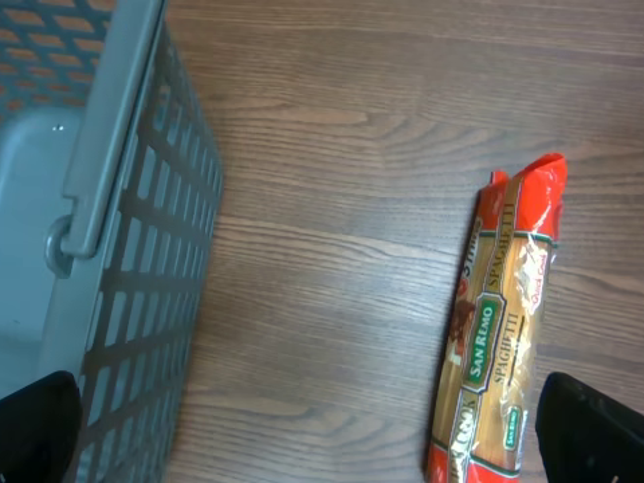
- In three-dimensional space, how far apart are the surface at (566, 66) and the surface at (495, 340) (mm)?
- Estimated: 283mm.
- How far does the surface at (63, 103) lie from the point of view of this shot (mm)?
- The camera is 424mm from the surface at (63, 103).
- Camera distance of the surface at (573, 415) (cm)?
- That's 7.9cm.
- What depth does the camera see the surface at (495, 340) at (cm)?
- Looks like 33.2cm.
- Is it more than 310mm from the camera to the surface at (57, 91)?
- Yes
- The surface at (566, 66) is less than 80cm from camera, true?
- Yes
